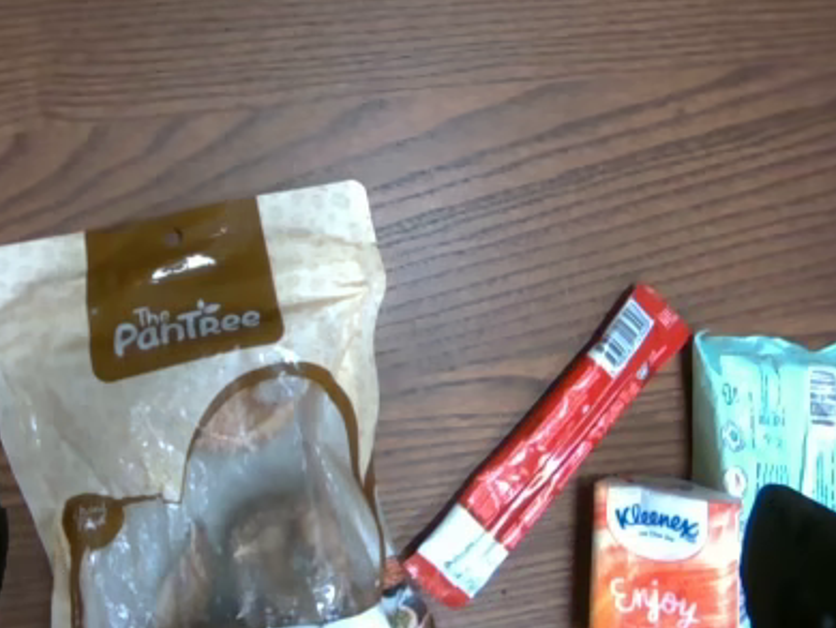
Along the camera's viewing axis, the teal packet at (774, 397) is 29.6 centimetres out.
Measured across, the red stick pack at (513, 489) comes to 3.0 centimetres.
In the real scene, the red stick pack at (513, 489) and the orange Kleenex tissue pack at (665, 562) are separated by 6.2 centimetres, point to point.
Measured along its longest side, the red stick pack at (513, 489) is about 15.6 centimetres.
